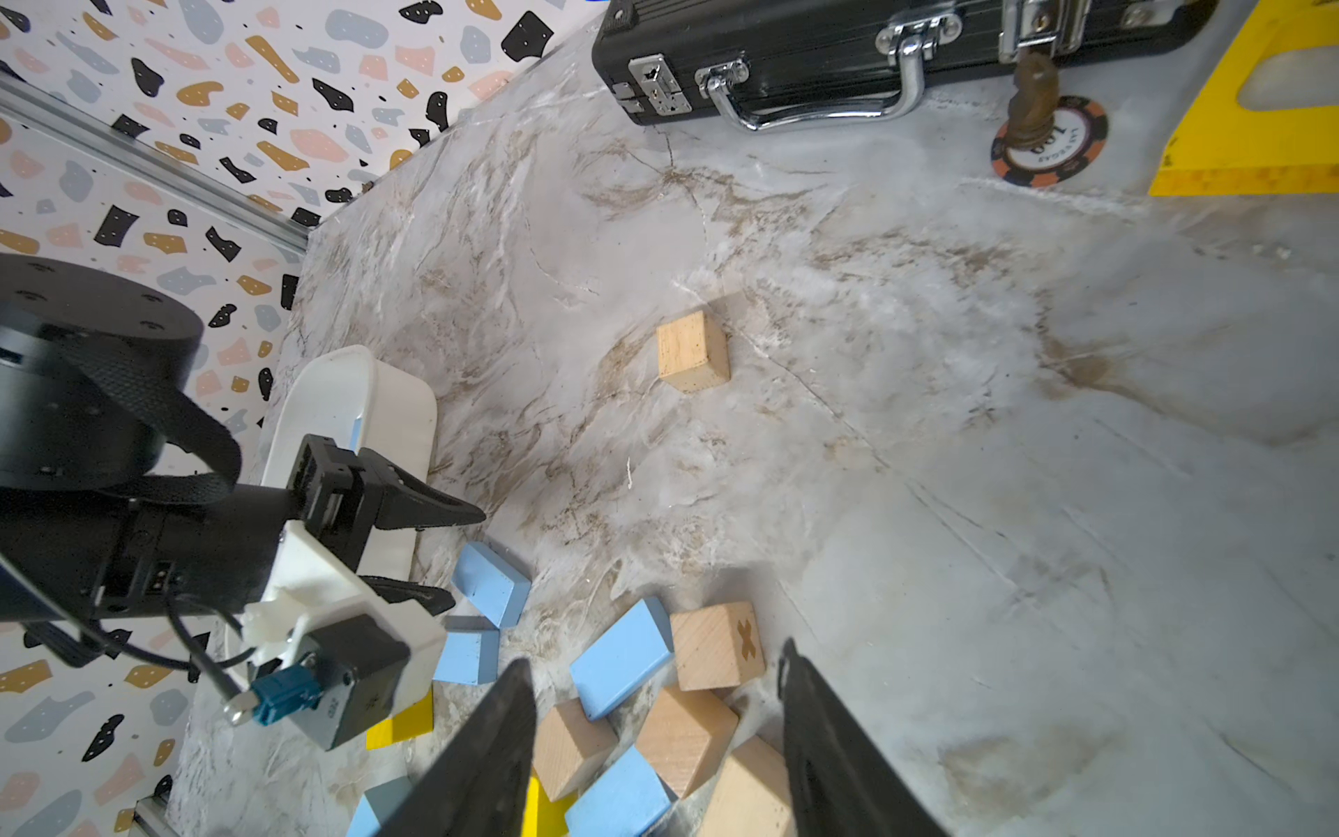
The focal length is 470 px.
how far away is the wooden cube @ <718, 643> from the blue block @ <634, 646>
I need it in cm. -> 5.7 cm.
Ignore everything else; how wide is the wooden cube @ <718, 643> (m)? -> 0.039 m.
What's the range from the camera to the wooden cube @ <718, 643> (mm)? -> 201 mm.
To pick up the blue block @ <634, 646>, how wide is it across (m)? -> 0.031 m.
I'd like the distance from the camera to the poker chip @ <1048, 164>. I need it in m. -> 0.203 m.
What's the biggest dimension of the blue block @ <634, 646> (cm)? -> 6.4 cm.
